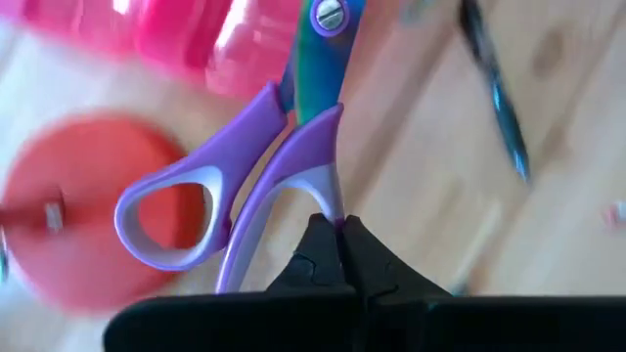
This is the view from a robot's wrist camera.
Compute the depth of the purple-handled scissors at 293,147 in camera coordinates. Roughly is fine.
Answer: About 0.10 metres from the camera.
Compute the depth of the surface at 391,243 in camera coordinates. Roughly is fine.
Answer: About 0.24 metres from the camera.
Compute the depth of the surface at 63,323 in camera coordinates. Roughly is fine.
Answer: About 0.26 metres from the camera.
